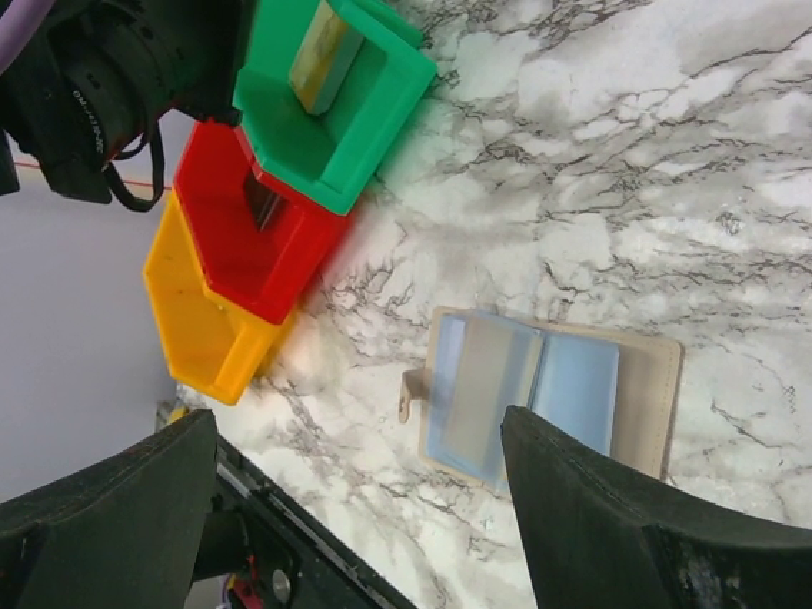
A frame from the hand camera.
fingertips to the tan-gold credit card seen at (330,43) along approach axis:
37.6 cm
the tan-gold credit card seen at (330,43) left/right of gripper:
Left
